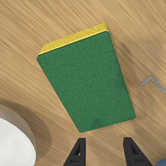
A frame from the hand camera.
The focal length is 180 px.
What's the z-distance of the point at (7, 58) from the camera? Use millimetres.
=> 188 mm
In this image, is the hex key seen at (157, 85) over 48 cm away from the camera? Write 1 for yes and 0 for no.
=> 0
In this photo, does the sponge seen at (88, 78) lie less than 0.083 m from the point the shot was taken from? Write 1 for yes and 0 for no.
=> 0
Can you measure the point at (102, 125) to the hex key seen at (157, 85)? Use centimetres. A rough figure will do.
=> 7 cm
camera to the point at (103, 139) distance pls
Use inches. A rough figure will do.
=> 10 in
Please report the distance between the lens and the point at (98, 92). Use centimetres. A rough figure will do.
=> 17 cm
